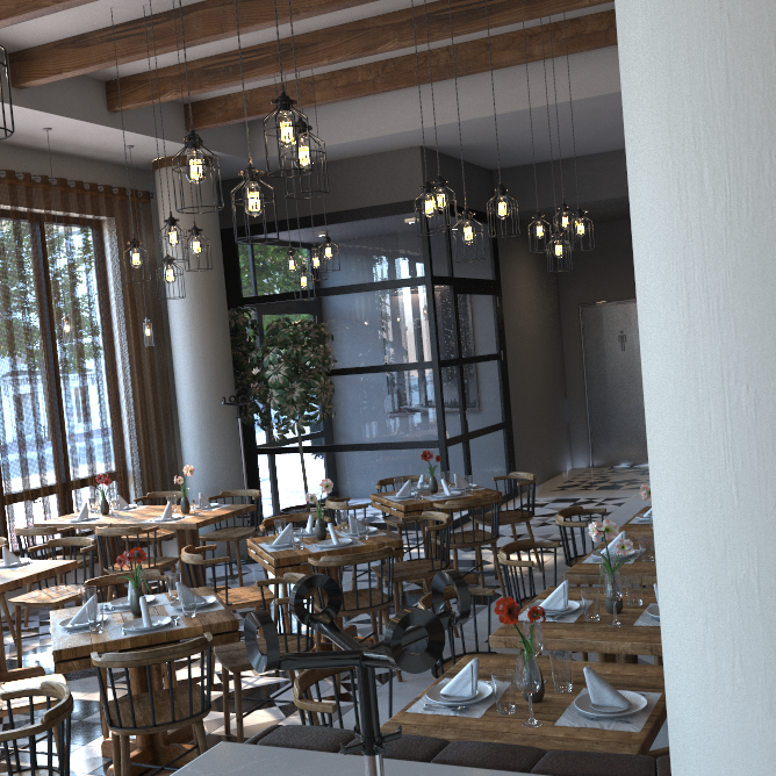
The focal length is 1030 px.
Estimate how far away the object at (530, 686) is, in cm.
326.9
